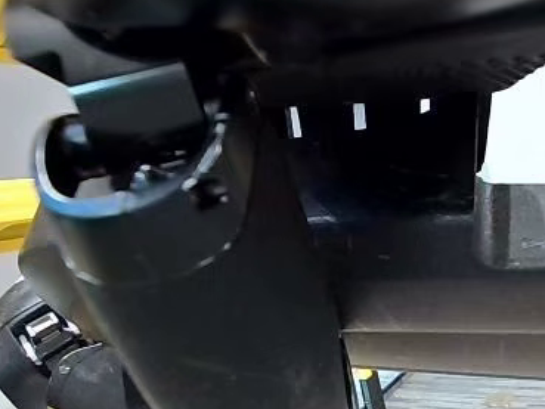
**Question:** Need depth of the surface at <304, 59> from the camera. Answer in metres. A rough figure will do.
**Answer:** 0.06 metres

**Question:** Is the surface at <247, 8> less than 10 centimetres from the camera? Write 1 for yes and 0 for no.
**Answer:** 1

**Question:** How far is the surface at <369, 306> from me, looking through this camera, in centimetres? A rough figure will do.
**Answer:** 8 centimetres

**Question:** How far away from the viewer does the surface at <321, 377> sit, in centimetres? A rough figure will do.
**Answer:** 8 centimetres

